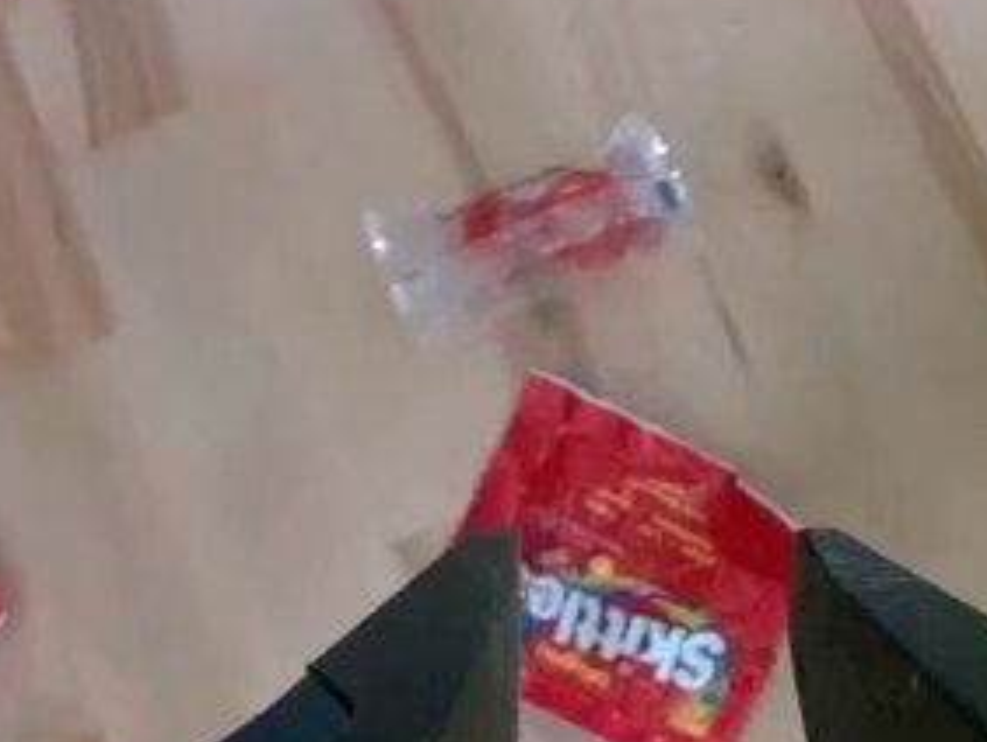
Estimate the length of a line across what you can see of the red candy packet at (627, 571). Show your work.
Physical size ≈ 7.1 cm
Endpoints: (558, 711), (689, 448)
Apparent size = √((689 − 558)² + (711 − 448)²) = 294 px
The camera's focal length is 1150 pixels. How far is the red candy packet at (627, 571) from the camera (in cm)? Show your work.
Distance from the camera = focal length × physical size ÷ apparent size = 1150 × 7.1 ÷ 294 = 27.8 cm
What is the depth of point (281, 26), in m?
0.30
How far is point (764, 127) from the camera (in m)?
0.29
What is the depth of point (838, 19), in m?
0.29
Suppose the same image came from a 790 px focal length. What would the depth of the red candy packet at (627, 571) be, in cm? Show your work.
Distance from the camera = focal length × physical size ÷ apparent size = 790 × 7.1 ÷ 294 = 19.1 cm
